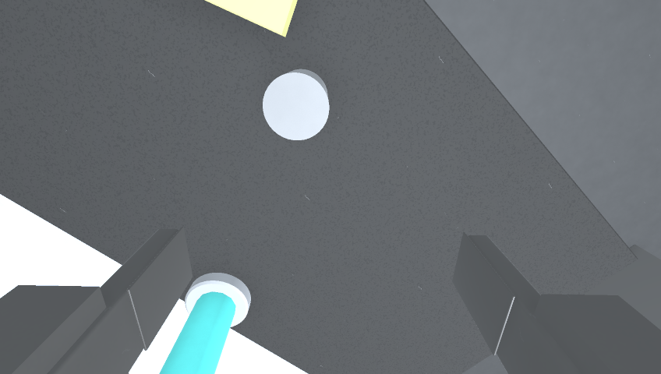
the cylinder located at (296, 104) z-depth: 26.4 cm.
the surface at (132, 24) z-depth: 31.1 cm.
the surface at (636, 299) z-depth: 129.0 cm.
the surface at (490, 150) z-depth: 37.3 cm.
